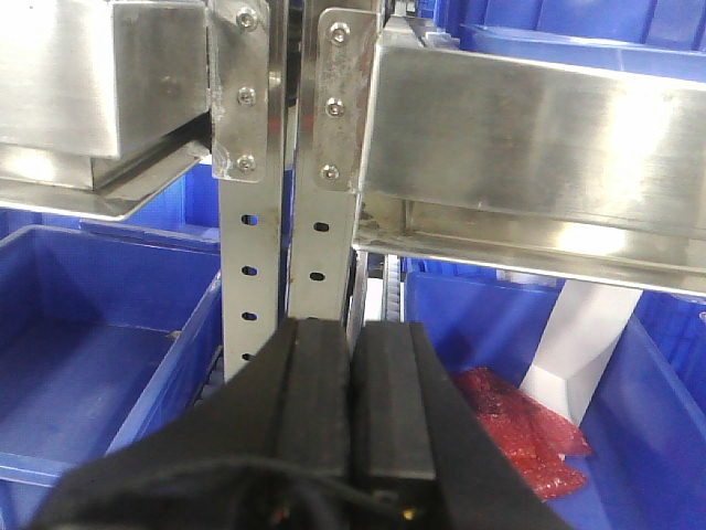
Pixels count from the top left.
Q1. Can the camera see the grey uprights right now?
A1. Yes.

